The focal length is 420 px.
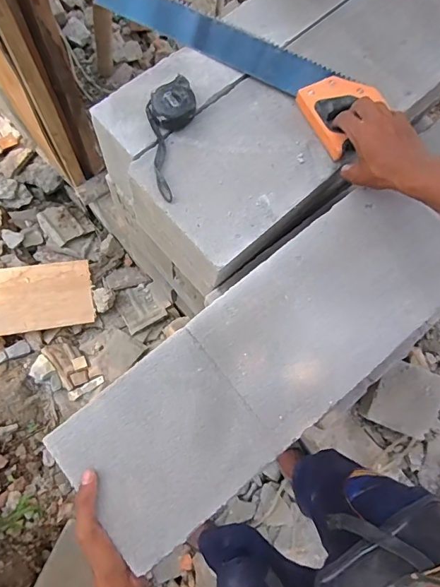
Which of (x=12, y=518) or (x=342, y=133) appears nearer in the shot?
(x=342, y=133)

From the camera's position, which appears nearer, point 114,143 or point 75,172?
point 114,143

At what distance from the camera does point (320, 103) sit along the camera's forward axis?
0.60 m

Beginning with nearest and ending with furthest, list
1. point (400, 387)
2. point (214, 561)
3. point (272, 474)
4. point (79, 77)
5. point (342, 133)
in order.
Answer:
point (342, 133) < point (214, 561) < point (400, 387) < point (272, 474) < point (79, 77)

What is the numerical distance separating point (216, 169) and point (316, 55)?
24.3 centimetres

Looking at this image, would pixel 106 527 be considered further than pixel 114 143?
No

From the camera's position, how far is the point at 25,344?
1.42 meters

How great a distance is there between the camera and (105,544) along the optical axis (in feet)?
1.57

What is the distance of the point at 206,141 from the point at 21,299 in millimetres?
1085

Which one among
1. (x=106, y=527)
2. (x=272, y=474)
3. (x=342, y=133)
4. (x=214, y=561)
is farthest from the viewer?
(x=272, y=474)

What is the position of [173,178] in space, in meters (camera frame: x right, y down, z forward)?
(-0.064, -0.159, 0.579)

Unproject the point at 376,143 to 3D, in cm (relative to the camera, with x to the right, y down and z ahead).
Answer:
(19.2, -18.4, 51.7)

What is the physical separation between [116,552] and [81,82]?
1590 mm

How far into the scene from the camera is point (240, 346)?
21.41 inches

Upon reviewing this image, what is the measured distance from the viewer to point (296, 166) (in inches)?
23.76

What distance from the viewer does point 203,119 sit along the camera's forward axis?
60.3cm

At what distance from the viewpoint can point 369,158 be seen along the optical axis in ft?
1.74

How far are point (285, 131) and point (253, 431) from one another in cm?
42.2

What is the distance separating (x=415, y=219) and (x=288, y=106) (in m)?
0.25

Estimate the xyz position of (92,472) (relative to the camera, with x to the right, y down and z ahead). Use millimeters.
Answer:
(-151, 211, 497)

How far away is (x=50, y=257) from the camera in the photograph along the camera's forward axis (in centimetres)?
154.2

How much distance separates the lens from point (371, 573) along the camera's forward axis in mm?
515

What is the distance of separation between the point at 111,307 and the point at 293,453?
782 millimetres
